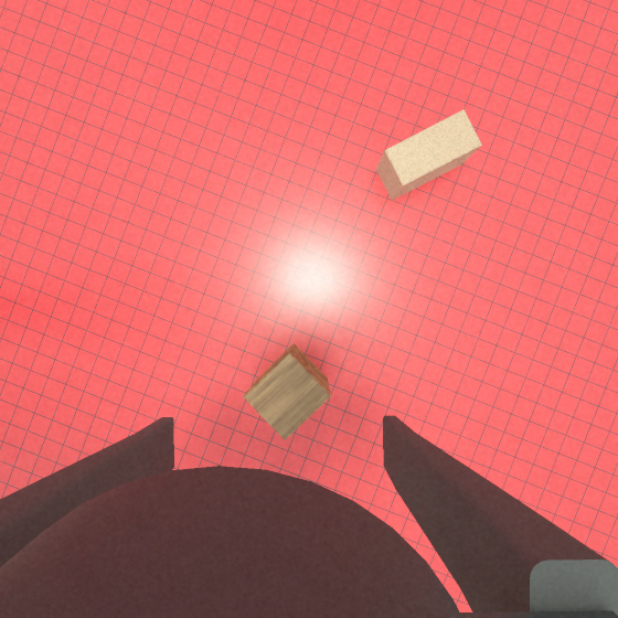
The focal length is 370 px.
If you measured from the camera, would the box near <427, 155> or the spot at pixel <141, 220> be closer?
the box near <427, 155>

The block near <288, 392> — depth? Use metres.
~0.236 metres

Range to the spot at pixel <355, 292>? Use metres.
~0.296 metres

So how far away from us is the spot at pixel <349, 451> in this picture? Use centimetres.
~29.7 centimetres

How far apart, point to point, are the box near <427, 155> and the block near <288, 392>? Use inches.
~7.4 inches

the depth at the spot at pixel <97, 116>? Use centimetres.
~29.7 centimetres

